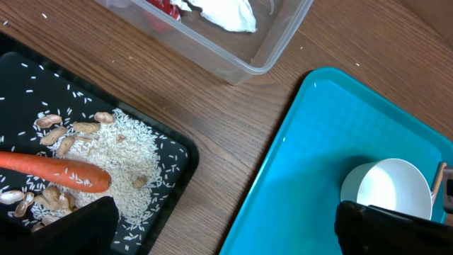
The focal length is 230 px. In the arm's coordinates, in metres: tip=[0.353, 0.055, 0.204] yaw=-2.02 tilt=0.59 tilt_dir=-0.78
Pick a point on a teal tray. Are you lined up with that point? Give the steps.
Teal tray: pixel (347, 129)
Spot straight below the gripper: (192, 168)
Gap right in the picture ≈ 0.234 m
Gap up in the picture ≈ 0.057 m
Picture right, in the arm's axes = (cos(yaw), sin(yaw)) = (cos(-2.02), sin(-2.02)) = (-0.434, -0.901)
Picture up, in the arm's axes = (-sin(yaw), cos(yaw)) = (0.901, -0.434)
Move = gap right · picture right + gap up · picture up = 0.234 · (-0.434, -0.901) + 0.057 · (0.901, -0.434) = (-0.050, -0.236) m
Goal = tip + move = (0.353, 0.055) + (-0.050, -0.236) = (0.303, -0.181) m
Distance to move = √((-0.050)² + (-0.236)²) = 0.241 m
Lined up (within 0.02 m)? 0.241 ≥ 0.02, so no
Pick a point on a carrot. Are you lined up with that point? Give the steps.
Carrot: pixel (47, 168)
Spot straight below the gripper: (192, 168)
Gap right in the picture ≈ -0.158 m
Gap up in the picture ≈ 0.001 m
Picture right, in the arm's axes = (cos(yaw), sin(yaw)) = (cos(-2.02), sin(-2.02)) = (-0.434, -0.901)
Picture up, in the arm's axes = (-sin(yaw), cos(yaw)) = (0.901, -0.434)
Move = gap right · picture right + gap up · picture up = -0.158 · (-0.434, -0.901) + 0.001 · (0.901, -0.434) = (0.069, 0.142) m
Goal = tip + move = (0.353, 0.055) + (0.069, 0.142) = (0.422, 0.197) m
Distance to move = √(0.069² + 0.142²) = 0.158 m
Lined up (within 0.02 m)? 0.158 ≥ 0.02, so no
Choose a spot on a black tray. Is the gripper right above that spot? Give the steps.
Black tray: pixel (19, 109)
Spot straight below the gripper: (192, 168)
Gap right in the picture ≈ -0.202 m
Gap up in the picture ≈ 0.068 m
Picture right, in the arm's axes = (cos(yaw), sin(yaw)) = (cos(-2.02), sin(-2.02)) = (-0.434, -0.901)
Picture up, in the arm's axes = (-sin(yaw), cos(yaw)) = (0.901, -0.434)
Move = gap right · picture right + gap up · picture up = -0.202 · (-0.434, -0.901) + 0.068 · (0.901, -0.434) = (0.149, 0.152) m
Goal = tip + move = (0.353, 0.055) + (0.149, 0.152) = (0.502, 0.207) m
Distance to move = √(0.149² + 0.152²) = 0.213 m
Lined up (within 0.02 m)? 0.213 ≥ 0.02, so no
